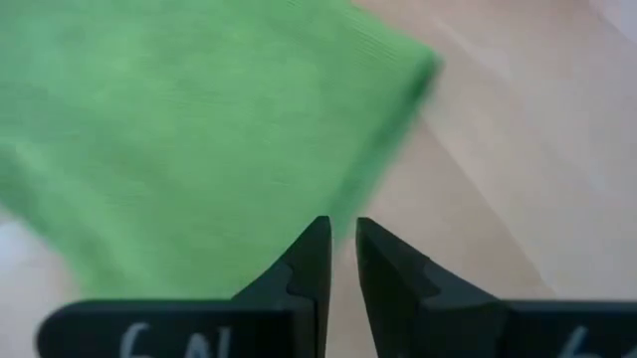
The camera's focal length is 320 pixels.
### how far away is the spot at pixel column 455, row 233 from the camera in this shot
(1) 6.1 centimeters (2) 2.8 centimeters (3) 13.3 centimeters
(3) 13.3 centimeters

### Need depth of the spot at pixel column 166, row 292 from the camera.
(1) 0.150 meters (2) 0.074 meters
(1) 0.150 meters

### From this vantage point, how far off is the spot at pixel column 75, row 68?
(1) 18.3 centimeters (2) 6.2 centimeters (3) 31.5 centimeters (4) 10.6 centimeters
(1) 18.3 centimeters

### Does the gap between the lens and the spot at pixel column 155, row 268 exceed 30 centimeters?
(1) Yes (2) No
(2) No

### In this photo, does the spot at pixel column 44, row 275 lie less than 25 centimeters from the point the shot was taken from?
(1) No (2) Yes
(2) Yes

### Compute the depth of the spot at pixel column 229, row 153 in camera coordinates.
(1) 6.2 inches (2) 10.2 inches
(1) 6.2 inches

